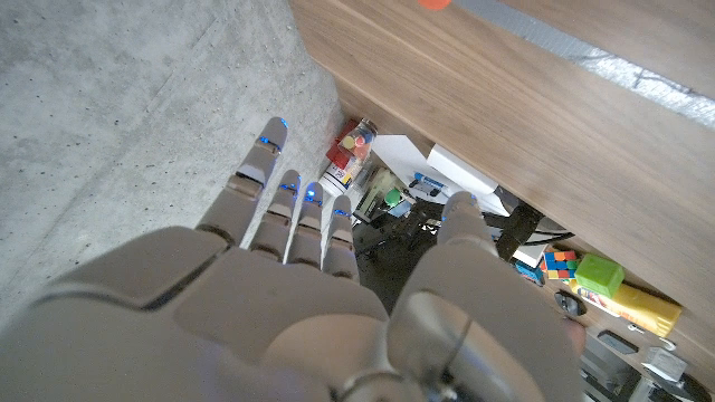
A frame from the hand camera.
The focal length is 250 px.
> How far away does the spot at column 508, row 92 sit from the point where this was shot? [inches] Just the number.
10.5
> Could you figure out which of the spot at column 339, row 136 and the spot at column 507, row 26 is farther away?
spot at column 339, row 136
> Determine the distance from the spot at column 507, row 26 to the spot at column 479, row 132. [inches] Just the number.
6.0
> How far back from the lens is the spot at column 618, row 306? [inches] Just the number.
19.8
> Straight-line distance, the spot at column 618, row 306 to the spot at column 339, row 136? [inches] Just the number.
31.7
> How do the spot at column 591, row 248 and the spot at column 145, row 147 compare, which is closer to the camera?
spot at column 145, row 147
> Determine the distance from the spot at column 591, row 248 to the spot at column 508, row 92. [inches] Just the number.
17.0
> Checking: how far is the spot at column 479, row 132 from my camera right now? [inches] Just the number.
13.8
